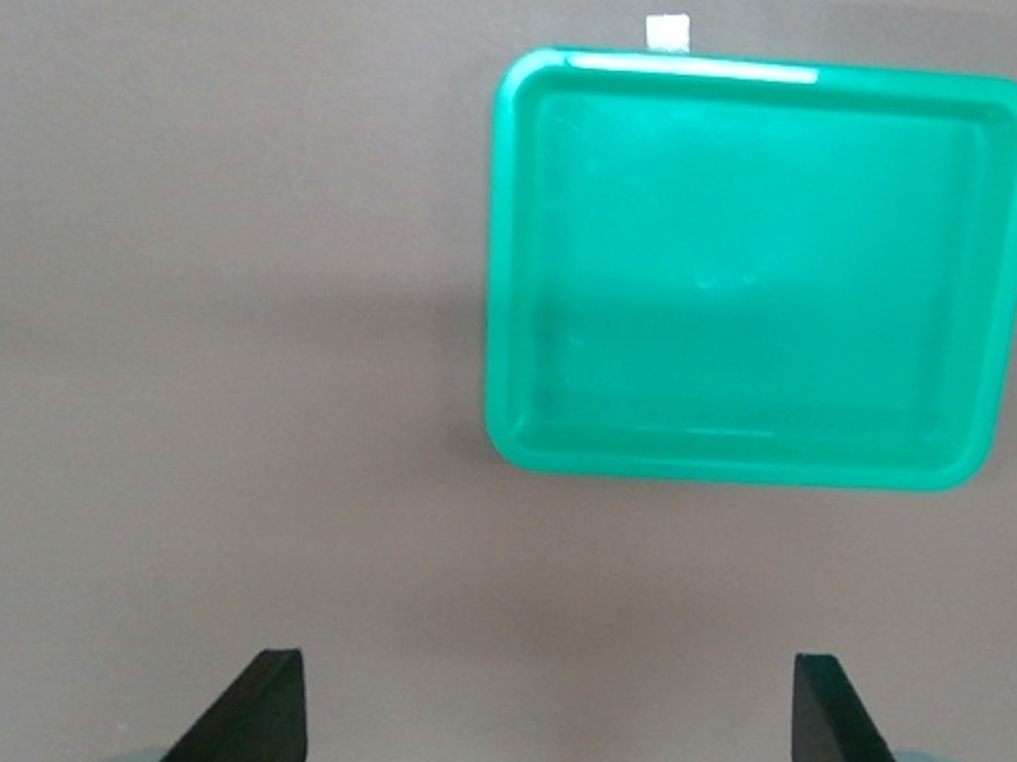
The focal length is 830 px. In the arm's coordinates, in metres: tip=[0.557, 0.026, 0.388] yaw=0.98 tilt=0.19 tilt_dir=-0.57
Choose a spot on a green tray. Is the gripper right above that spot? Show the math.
Green tray: pixel (756, 262)
Going straight down, the gripper lands at: (585, 287)
Offset right in the picture ≈ 0.111 m
Offset up in the picture ≈ 0.013 m
Picture right, in the arm's axes = (cos(yaw), sin(yaw)) = (cos(0.98), sin(0.98)) = (0.557, 0.830)
Picture up, in the arm's axes = (-sin(yaw), cos(yaw)) = (-0.830, 0.557)
Move = offset right × picture right + offset up × picture up = 0.111 × (0.557, 0.830) + 0.013 × (-0.830, 0.557) = (0.051, 0.099) m
Target = tip + move = (0.557, 0.026) + (0.051, 0.099) = (0.608, 0.125) m
Distance to move = √(0.051² + 0.099²) = 0.111 m
Lined up (within 0.02 m)? 0.111 ≥ 0.02, so no
